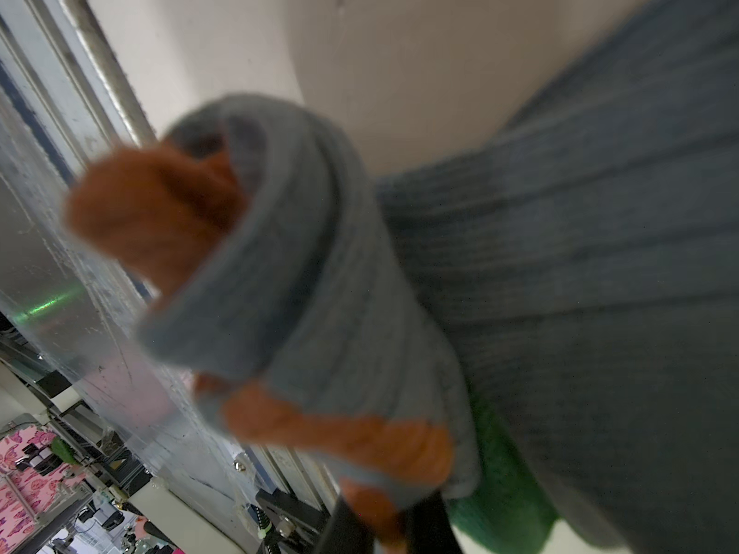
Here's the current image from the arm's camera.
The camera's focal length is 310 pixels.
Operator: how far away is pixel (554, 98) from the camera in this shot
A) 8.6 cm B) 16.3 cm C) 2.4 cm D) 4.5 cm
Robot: D
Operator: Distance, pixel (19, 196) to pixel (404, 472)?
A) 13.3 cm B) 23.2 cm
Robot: B
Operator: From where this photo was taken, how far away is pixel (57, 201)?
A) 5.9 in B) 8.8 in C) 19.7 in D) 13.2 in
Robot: A
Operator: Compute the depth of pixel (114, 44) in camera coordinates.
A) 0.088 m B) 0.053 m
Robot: A
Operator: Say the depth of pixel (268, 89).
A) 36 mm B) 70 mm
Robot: B
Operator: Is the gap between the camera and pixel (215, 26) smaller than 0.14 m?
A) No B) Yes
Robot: B
